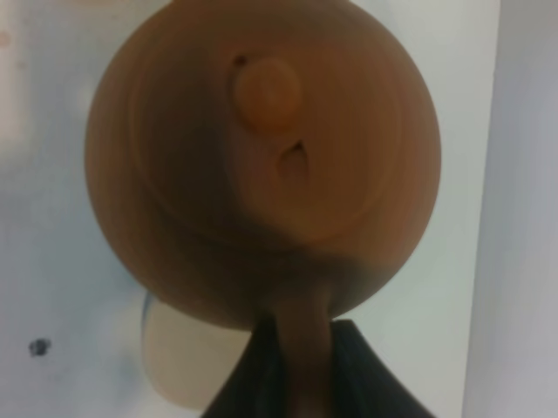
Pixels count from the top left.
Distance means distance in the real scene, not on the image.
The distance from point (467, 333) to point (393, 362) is 116 mm.
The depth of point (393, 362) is 381 mm.
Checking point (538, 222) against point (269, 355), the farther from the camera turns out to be point (538, 222).
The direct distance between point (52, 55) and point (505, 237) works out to 395 mm.
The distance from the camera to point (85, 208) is 198 mm.
